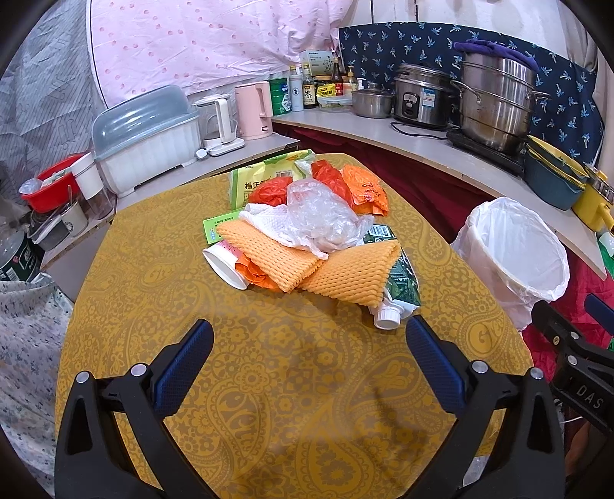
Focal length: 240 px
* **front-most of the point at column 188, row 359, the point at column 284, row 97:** The point at column 188, row 359.
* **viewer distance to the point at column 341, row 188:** 0.339 metres.
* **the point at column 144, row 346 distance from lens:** 0.232 metres.
